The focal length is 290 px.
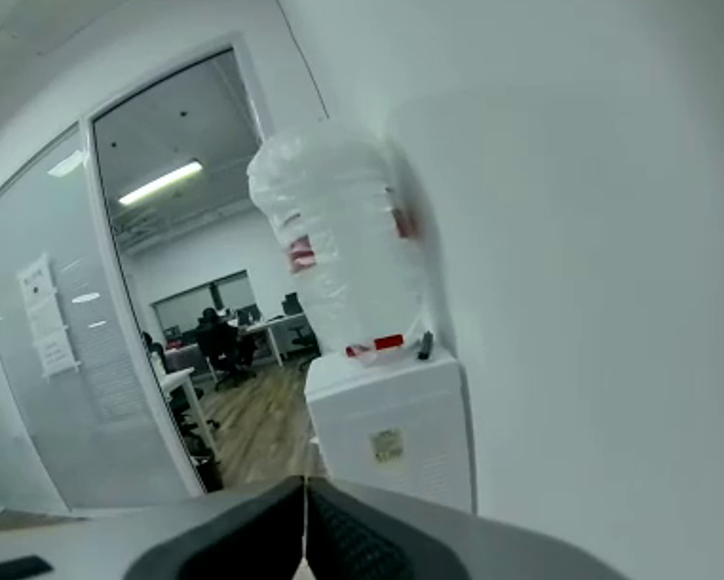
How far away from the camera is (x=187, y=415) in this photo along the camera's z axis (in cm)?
202.0

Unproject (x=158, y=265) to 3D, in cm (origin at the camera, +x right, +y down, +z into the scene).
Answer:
(-286.9, -45.3, 351.1)

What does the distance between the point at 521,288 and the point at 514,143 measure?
0.455ft

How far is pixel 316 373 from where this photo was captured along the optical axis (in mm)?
573

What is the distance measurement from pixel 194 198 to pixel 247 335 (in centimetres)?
201.2

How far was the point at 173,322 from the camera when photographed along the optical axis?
3.525 meters

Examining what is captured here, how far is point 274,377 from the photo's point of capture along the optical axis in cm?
369.3

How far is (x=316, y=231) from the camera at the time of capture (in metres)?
0.493

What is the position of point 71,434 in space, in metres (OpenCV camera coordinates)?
(-1.714, 0.804, 1.030)

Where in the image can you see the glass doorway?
(208,347)

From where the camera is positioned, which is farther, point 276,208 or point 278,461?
point 278,461

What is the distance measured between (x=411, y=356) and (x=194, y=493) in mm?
1495

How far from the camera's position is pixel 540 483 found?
28.5 centimetres

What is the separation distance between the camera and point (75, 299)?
3.467 feet

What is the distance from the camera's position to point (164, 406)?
3.695ft

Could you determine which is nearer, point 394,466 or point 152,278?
point 394,466

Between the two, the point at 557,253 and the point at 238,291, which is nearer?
the point at 557,253

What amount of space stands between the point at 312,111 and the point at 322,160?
2.553 ft
